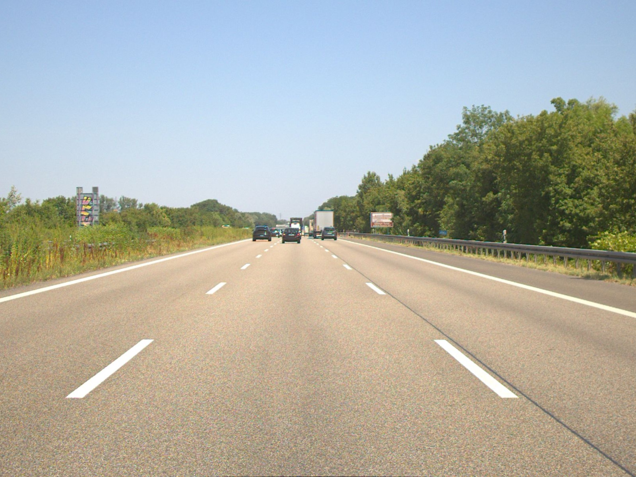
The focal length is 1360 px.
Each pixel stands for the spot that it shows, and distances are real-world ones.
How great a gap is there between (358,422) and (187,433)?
1.38m

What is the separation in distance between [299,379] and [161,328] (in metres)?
6.90

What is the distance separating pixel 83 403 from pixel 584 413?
13.9ft

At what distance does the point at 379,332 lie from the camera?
64.5 feet

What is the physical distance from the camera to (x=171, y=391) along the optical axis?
12555 mm

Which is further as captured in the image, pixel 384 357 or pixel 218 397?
pixel 384 357

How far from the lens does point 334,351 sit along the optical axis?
1647 centimetres

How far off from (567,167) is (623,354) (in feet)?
174

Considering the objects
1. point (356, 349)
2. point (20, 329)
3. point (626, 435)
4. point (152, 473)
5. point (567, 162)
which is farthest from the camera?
point (567, 162)

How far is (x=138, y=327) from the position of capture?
2006 cm

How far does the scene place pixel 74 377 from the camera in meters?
13.7

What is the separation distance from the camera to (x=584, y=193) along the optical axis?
66241mm

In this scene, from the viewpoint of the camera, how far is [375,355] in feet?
53.4

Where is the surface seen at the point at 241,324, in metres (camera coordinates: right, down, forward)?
(-1.18, 1.31, 21.05)

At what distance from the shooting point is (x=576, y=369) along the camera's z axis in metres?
14.8

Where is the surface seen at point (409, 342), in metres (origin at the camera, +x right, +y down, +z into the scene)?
(1.21, 1.36, 18.02)

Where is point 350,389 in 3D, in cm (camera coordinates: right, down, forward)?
(31, 141, 1280)

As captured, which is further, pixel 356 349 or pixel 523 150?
pixel 523 150

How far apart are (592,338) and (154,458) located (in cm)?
1091

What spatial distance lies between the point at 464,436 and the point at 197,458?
6.91ft

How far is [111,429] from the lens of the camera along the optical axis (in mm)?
10263

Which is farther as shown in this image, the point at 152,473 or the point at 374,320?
the point at 374,320

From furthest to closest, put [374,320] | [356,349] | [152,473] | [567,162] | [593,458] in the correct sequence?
[567,162] > [374,320] > [356,349] > [593,458] > [152,473]
